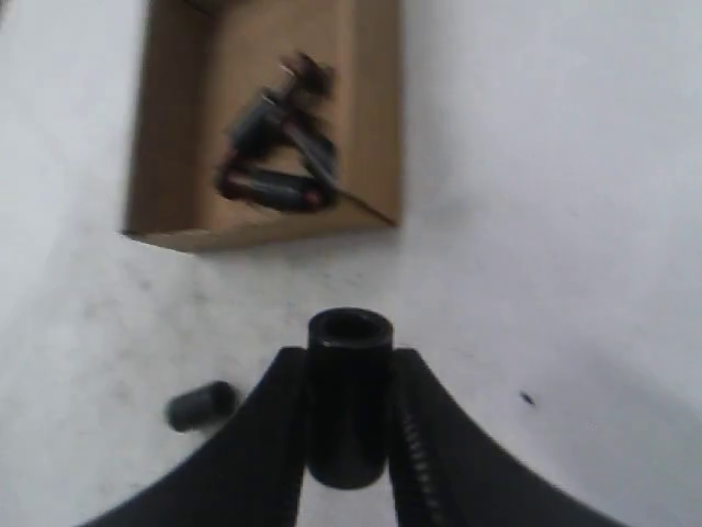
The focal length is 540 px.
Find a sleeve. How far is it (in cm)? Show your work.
Position in the image: (348, 384)
Endpoints: (350, 307), (350, 489)
Size in the image = 489 - 307 = 182 px
Real size ≈ 3.6 cm
Depth = focal length · real size / size in the image = 540 · 3.6 / 182 = 10.7 cm
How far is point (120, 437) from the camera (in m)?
0.317
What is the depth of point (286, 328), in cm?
25.8
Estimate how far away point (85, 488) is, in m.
0.327
